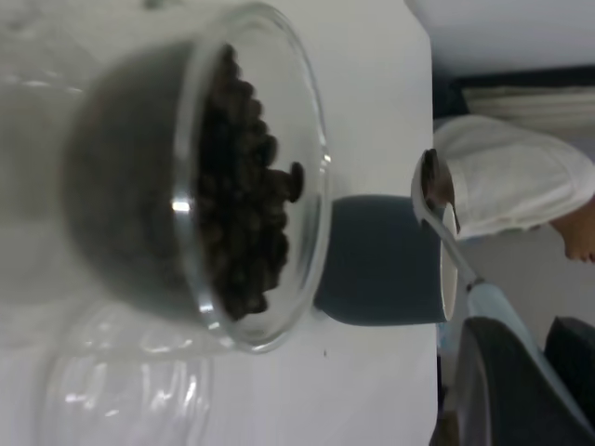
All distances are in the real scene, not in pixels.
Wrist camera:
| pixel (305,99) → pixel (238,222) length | 5.3 cm |
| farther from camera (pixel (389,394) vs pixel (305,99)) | pixel (389,394) |
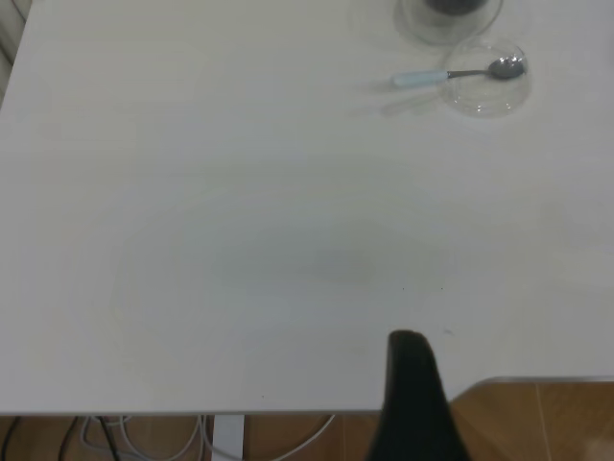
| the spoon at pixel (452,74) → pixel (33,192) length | 40.4 cm |
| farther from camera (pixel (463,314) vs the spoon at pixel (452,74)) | the spoon at pixel (452,74) |
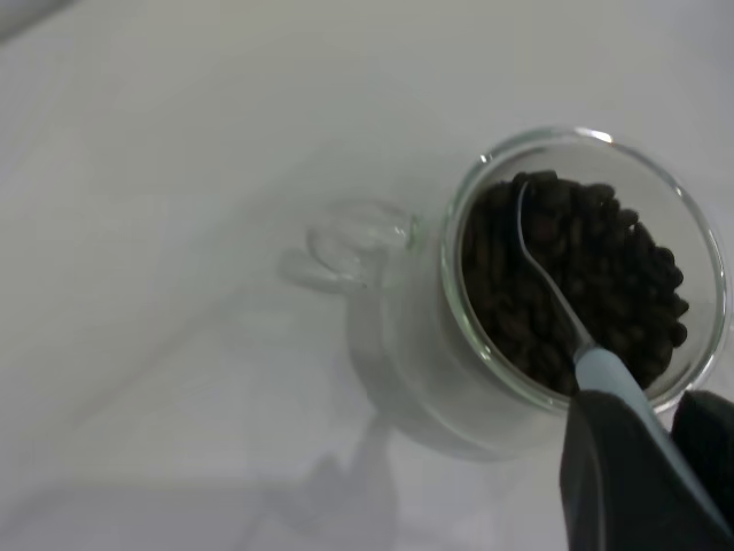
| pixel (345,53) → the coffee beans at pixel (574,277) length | 15.1 cm |
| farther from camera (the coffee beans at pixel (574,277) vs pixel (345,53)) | pixel (345,53) |
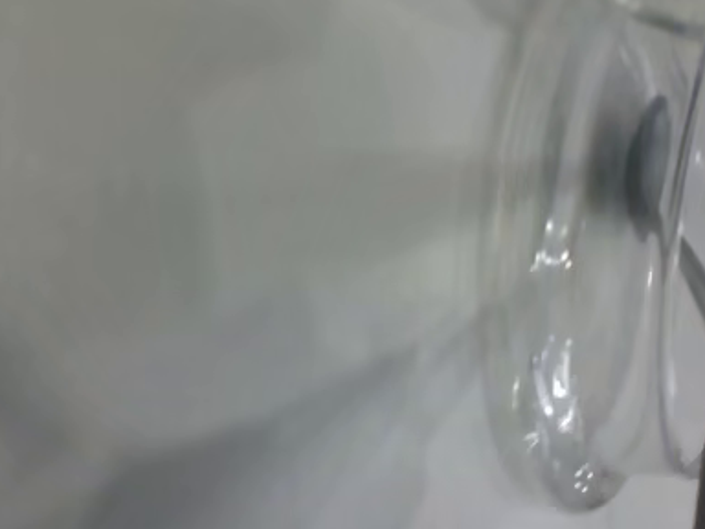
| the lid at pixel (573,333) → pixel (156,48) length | 12.7 cm |
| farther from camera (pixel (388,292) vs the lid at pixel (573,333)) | the lid at pixel (573,333) |
